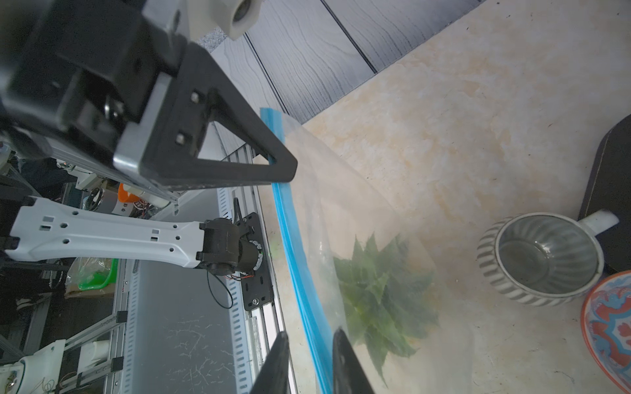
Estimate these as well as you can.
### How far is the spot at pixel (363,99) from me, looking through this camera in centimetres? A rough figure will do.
49 centimetres.

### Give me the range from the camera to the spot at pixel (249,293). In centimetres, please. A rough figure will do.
46 centimetres.

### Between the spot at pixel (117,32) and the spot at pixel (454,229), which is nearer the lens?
The spot at pixel (117,32).

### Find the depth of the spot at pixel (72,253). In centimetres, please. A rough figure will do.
27 centimetres.

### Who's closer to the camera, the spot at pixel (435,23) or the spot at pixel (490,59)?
The spot at pixel (490,59).

